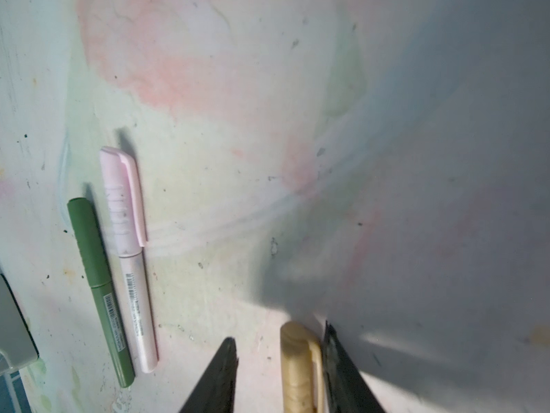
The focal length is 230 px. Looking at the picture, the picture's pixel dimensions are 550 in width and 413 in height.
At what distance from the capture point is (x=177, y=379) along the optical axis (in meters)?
0.154

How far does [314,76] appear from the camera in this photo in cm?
8.1

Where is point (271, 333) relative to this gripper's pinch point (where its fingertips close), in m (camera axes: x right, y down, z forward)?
(-0.001, 0.002, 0.016)

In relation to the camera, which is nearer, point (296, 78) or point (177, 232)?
point (296, 78)

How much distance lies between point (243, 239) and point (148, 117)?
0.079 metres

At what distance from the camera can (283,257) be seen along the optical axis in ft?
0.321

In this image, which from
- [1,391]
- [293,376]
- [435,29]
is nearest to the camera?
[435,29]

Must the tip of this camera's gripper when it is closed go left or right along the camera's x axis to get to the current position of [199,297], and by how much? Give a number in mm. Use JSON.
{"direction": "left", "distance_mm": 42}

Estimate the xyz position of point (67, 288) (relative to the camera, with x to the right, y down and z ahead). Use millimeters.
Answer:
(-194, 72, 216)

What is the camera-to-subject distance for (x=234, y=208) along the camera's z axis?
4.17 inches

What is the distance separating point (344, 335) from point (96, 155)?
0.575 feet

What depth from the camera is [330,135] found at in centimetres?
8.1

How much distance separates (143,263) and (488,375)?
0.562 ft

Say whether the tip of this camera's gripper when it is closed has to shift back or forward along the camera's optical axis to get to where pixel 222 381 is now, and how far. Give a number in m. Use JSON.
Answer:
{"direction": "back", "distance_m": 0.023}

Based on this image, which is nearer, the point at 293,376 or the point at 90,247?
the point at 293,376

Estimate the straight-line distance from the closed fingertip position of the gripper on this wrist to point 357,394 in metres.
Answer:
0.038

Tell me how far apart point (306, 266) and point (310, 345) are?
3.1 cm

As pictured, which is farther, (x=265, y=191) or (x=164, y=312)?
(x=164, y=312)

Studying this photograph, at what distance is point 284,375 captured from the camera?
9.7 cm

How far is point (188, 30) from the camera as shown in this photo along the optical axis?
0.102 metres

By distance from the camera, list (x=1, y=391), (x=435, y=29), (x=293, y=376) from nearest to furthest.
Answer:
(x=435, y=29), (x=293, y=376), (x=1, y=391)

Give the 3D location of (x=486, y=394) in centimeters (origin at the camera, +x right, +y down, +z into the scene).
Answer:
(6.7, 5.6, 7.0)

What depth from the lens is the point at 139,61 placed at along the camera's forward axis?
0.119 meters

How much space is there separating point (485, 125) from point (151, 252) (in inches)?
6.37

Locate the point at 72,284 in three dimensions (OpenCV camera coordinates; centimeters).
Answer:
(-18.5, 6.6, 21.0)

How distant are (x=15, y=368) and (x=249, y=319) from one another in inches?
15.12

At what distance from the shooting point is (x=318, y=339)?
0.315 ft
